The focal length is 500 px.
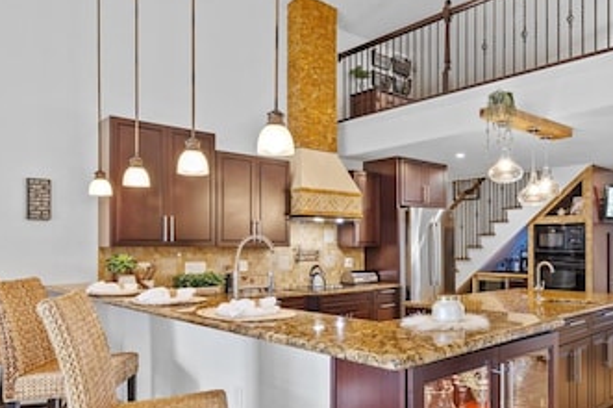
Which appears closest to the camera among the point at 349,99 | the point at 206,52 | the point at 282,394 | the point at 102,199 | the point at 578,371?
the point at 282,394

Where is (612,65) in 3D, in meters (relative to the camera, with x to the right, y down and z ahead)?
(2.38, -1.07, 3.72)

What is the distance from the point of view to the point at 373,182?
21.0ft

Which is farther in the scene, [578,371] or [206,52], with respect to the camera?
[206,52]

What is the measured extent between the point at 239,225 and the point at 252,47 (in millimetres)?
2046

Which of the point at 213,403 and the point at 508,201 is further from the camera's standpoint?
the point at 508,201

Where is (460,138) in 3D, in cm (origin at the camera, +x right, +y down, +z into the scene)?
(159, -66, 504)

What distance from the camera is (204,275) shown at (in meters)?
4.78

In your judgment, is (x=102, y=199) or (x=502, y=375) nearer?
(x=502, y=375)

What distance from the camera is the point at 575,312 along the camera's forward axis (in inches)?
114

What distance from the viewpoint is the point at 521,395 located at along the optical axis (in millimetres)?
1877

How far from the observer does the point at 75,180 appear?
4736mm

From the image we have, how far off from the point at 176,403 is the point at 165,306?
1.05 metres

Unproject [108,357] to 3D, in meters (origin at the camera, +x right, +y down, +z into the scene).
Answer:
(-0.77, 0.62, 2.09)

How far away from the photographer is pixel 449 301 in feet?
6.28

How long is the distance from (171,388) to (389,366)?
206cm

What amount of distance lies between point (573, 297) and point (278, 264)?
3224mm

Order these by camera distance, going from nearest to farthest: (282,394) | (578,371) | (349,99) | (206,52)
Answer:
(282,394), (578,371), (206,52), (349,99)

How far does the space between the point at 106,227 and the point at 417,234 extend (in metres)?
3.57

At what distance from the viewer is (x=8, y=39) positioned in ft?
14.9

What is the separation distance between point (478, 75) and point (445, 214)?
285 centimetres

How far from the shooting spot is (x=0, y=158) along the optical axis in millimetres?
4433

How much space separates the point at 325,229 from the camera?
6342 millimetres
